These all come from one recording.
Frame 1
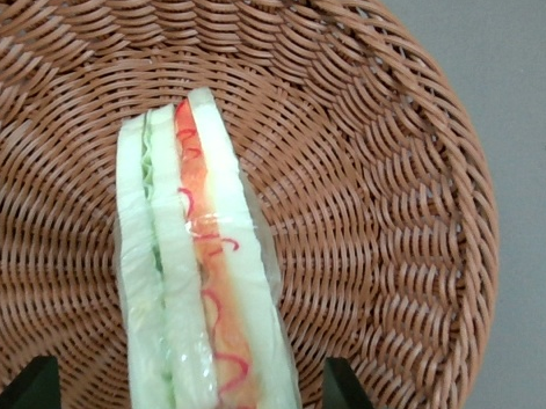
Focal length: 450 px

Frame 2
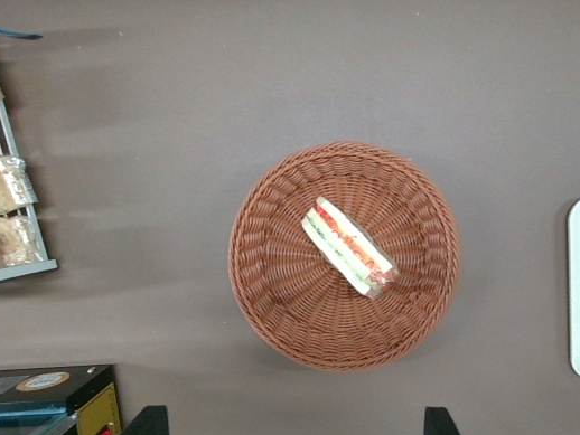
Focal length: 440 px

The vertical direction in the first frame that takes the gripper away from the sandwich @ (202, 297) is down.
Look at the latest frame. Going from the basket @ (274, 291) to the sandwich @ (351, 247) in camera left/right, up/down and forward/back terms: 10.1 cm right, 5.5 cm up and 9.9 cm back.
